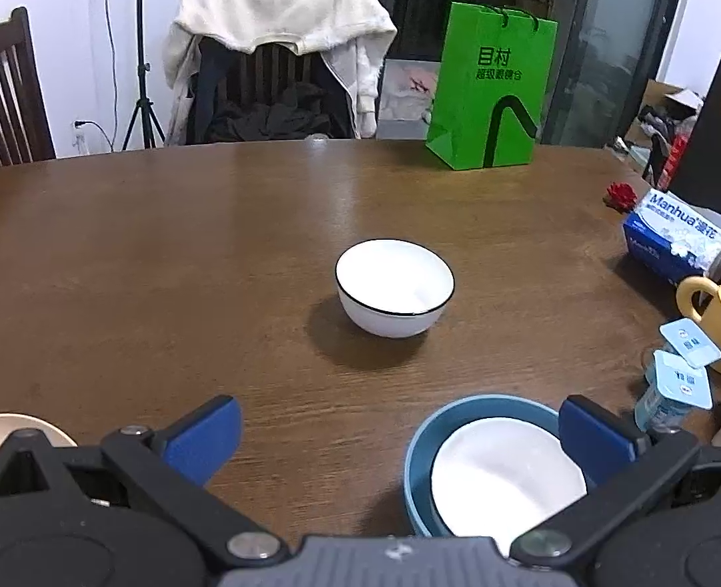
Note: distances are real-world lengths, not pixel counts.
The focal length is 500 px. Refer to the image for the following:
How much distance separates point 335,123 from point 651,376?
4.264ft

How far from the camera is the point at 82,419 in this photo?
1.261 ft

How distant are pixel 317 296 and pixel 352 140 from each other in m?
0.419

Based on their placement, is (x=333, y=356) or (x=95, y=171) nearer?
(x=333, y=356)

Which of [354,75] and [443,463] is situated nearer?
[443,463]

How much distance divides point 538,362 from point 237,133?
1165 millimetres

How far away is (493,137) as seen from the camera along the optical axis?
793 millimetres

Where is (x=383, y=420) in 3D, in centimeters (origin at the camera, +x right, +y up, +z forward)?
(1.9, -11.0, 42.3)

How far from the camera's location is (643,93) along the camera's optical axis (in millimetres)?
2410

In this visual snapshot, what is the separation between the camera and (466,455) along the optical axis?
1.149 ft

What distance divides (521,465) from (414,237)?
1.167 ft

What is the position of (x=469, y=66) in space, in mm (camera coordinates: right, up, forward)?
(164, 349, 698)

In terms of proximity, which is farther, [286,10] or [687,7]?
[687,7]

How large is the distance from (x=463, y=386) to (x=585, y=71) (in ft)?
8.533

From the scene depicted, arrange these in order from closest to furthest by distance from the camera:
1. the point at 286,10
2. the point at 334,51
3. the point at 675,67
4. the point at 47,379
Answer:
the point at 47,379, the point at 286,10, the point at 334,51, the point at 675,67

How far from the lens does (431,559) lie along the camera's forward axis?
5.8cm

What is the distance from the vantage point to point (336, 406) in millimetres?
431

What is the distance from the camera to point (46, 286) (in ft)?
1.647

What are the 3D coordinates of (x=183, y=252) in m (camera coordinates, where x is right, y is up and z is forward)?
(-0.214, 0.048, 0.574)

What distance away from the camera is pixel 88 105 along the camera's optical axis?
1.524m

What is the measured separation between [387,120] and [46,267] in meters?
2.709

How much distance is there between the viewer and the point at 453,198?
2.401ft

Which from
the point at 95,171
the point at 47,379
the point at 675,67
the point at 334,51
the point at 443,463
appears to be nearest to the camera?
the point at 443,463
